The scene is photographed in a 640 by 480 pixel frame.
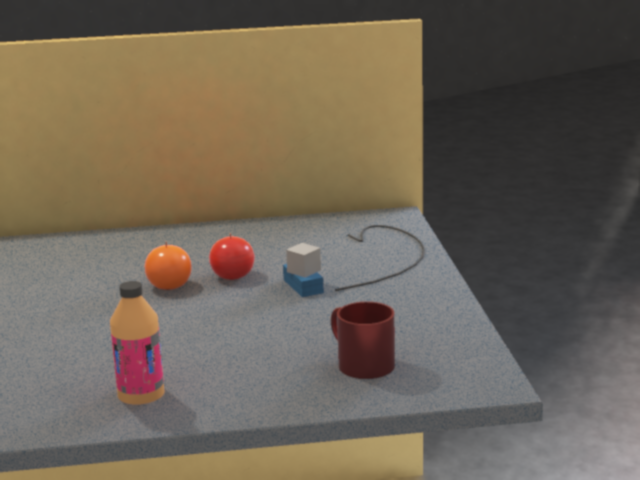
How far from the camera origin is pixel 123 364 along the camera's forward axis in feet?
5.169

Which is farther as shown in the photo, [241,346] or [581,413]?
[581,413]

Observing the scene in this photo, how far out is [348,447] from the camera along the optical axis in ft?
8.190

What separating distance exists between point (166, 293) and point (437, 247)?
19.66 inches

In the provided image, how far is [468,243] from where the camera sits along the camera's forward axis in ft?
12.620

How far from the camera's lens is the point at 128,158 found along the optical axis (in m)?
2.217

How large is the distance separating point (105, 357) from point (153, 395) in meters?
0.167

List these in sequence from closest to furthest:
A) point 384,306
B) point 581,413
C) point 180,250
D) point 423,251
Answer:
point 384,306 → point 180,250 → point 423,251 → point 581,413

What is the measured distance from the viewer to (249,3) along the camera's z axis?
4.985 meters

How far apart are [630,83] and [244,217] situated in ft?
13.210

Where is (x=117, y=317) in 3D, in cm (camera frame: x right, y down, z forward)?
(-27.0, 10.3, 156.3)

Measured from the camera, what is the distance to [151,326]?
156.7cm

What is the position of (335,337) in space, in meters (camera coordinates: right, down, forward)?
(0.023, 0.143, 1.714)

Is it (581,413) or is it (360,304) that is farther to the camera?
(581,413)

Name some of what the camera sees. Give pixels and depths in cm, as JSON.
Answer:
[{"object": "mug", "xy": [365, 341], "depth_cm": 162.0}, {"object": "block", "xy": [304, 283], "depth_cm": 191.0}]

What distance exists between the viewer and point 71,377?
1.675m

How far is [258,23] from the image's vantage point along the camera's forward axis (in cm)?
503.6

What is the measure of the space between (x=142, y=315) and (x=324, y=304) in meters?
0.408
